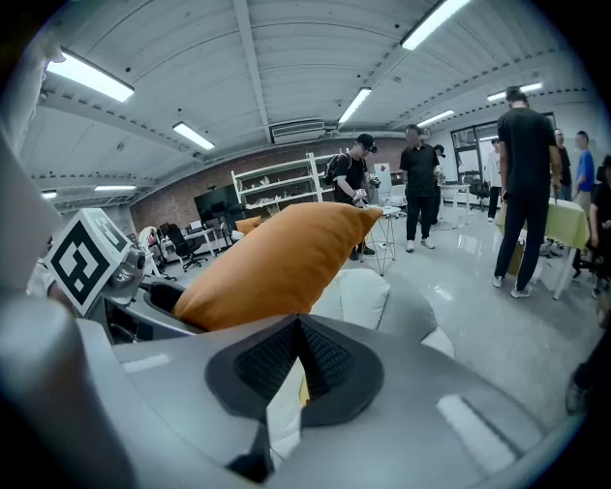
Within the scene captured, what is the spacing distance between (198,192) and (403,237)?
208.26 inches

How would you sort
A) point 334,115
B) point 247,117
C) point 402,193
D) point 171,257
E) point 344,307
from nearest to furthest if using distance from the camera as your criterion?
point 344,307 < point 247,117 < point 334,115 < point 402,193 < point 171,257

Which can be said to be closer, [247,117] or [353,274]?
[353,274]

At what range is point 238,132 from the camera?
271.8 cm

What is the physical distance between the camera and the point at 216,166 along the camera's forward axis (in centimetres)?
354.3

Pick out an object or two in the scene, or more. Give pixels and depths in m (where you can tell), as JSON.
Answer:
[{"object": "pillow", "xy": [276, 260]}, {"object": "seat", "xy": [360, 294], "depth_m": 0.584}]

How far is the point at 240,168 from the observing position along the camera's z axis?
11.996 feet

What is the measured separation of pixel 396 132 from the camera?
347.2 centimetres

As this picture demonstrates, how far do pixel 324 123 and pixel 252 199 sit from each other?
2845 mm

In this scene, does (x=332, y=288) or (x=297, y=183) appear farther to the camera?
(x=297, y=183)

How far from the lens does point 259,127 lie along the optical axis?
2.588m

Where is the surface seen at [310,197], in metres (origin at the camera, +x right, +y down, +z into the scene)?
(0.134, -1.308, 3.921)

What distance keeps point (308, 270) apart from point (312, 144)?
4541 millimetres

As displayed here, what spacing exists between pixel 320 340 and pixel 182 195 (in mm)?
5409

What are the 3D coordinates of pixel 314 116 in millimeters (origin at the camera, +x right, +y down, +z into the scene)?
(217, -3022, 2810)

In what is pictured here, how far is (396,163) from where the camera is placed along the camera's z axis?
4.044 metres

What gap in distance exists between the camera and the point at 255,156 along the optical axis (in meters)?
3.614

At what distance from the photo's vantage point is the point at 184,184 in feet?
11.569
